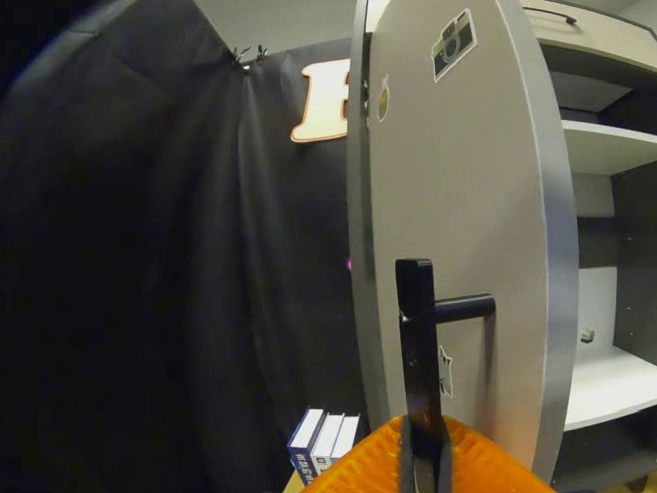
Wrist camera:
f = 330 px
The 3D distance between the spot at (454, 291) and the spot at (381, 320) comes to 158 mm.
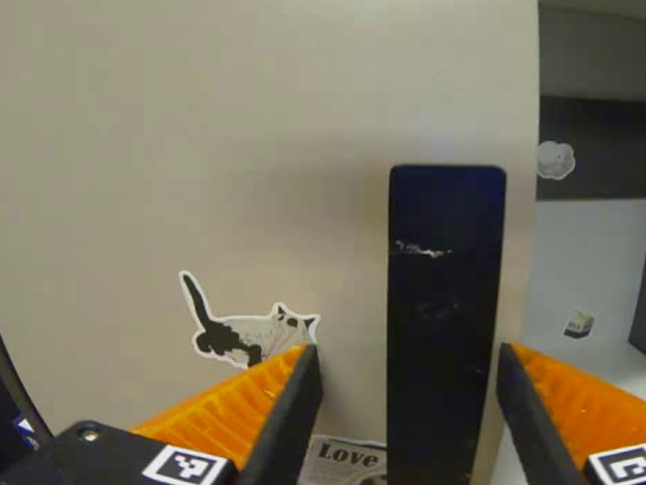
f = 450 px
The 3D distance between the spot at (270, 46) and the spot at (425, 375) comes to 123 mm.
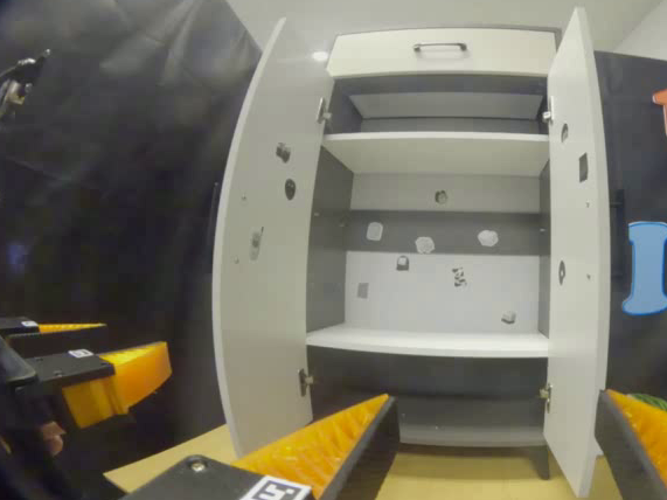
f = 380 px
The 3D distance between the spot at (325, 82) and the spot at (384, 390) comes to 870 mm.
